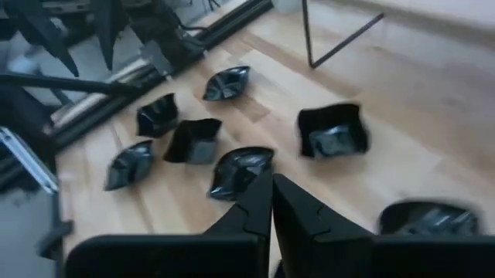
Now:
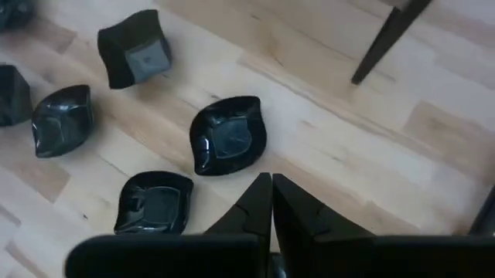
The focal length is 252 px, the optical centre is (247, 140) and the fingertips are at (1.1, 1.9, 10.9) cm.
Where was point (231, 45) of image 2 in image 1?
[428, 152]
